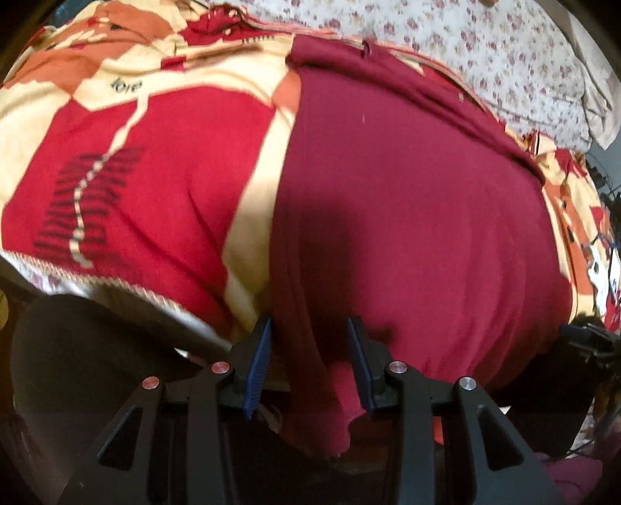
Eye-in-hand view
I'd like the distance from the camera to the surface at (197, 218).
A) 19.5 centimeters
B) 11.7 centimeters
B
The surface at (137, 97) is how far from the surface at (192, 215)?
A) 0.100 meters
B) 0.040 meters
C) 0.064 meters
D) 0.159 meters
D
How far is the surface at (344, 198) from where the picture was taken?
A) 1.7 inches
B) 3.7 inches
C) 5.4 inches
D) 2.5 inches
C
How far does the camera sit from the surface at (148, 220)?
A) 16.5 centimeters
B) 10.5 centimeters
B
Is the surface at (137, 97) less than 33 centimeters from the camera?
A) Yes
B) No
A
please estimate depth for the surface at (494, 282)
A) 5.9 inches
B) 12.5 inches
A
